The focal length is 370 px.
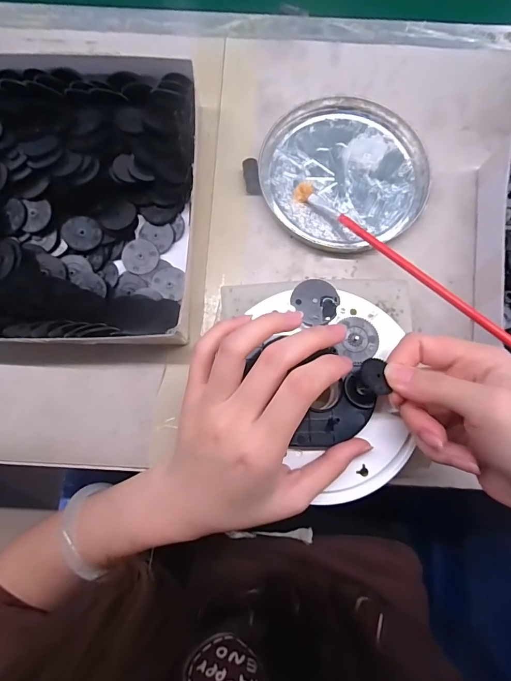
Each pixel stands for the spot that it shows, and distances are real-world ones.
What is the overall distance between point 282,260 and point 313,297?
6.8cm

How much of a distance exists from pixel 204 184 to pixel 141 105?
7.1cm

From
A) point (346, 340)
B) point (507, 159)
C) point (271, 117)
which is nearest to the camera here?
point (346, 340)

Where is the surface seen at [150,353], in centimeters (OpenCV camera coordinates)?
(-7.5, 0.9, 26.5)

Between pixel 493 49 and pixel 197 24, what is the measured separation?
0.255m

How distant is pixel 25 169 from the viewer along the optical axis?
0.261 m

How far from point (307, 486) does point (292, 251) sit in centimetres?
17.0

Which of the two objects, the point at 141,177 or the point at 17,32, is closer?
the point at 141,177

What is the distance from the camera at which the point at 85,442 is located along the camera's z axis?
0.835 feet

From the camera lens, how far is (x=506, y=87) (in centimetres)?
31.4

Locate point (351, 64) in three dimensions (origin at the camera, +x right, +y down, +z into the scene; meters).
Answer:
(0.082, -0.235, 0.317)

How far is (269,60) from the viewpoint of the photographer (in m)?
0.314

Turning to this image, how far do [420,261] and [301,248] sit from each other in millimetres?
90

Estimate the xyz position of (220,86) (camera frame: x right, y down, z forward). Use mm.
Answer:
(-29, -211, 309)

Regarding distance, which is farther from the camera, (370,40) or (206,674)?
(370,40)

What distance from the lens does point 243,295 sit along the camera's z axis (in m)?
0.247

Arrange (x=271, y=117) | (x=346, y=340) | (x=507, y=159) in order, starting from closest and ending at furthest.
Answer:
(x=346, y=340) < (x=507, y=159) < (x=271, y=117)

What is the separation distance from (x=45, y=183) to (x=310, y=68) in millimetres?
234

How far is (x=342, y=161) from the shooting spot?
0.298 meters

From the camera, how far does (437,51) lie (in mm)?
316

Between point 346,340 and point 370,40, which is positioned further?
point 370,40

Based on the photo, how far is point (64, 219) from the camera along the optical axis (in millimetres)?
268

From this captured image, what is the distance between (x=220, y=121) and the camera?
0.306 meters
